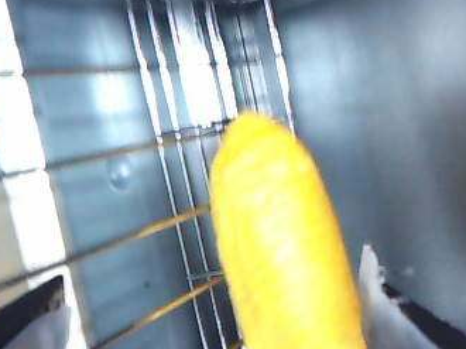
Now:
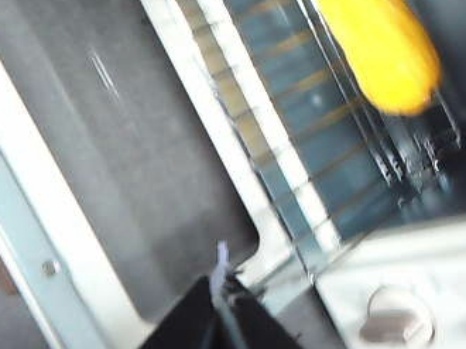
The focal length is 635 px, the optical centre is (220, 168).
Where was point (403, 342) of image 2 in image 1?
out of view
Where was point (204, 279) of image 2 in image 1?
on the gripper
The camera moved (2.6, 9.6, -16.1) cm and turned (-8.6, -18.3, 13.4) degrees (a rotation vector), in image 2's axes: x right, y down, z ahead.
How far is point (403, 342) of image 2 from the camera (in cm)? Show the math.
Same point in image 1: out of view, so can't triangulate
Estimated depth ~ 34.6 cm
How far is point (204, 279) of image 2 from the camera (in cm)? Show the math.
Same point in image 1: it moves with the camera, so can't triangulate
Estimated depth ~ 12.5 cm
